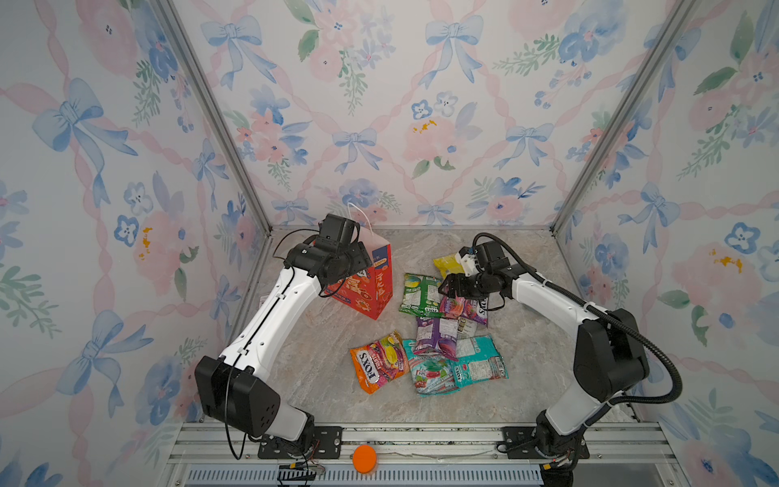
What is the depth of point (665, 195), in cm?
78.5
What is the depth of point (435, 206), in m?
1.199
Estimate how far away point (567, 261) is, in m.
1.185
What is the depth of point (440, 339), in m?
0.870
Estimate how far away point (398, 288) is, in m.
1.047
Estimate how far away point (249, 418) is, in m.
0.415
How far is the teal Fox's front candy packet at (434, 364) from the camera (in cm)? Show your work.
True size ≈ 13.2 cm
Edge pixels: (411, 368), (456, 361)
Apparent size = √((456 − 411)² + (368 − 361)²) = 46 px
Focal length ≈ 300 px
Distance = focal length × true size ÷ apparent size = 300 × 13.2 ÷ 46 = 86.1 cm
